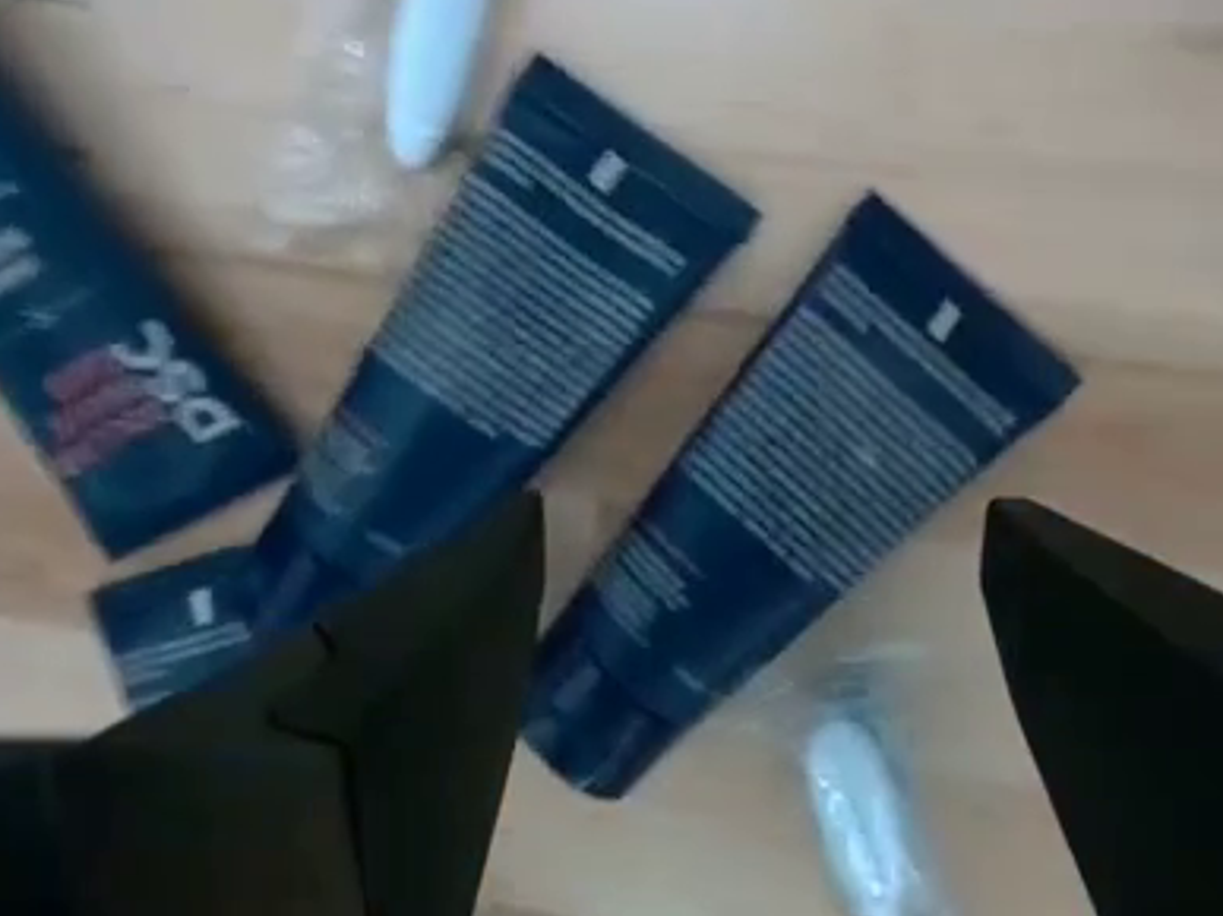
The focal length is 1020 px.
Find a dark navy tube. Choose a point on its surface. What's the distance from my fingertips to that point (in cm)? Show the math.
Where the fingertips would meet: at (765, 536), depth: about 10.9 cm
Dark navy tube: at (895, 377), depth: about 15.6 cm
Ahead = object depth - fingertip depth = 15.6 - 10.9 = 4.7 cm
Right of the fingertips: about 2.4 cm
Down from the fingertips: about -1.6 cm
Straight-line distance = sqrt(ahead^2 + right^2 + down^2) = sqrt(4.7^2 + 2.4^2 + (-1.6)^2) = 5.5 cm
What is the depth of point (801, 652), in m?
0.183
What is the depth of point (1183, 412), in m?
0.165
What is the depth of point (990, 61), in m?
0.158
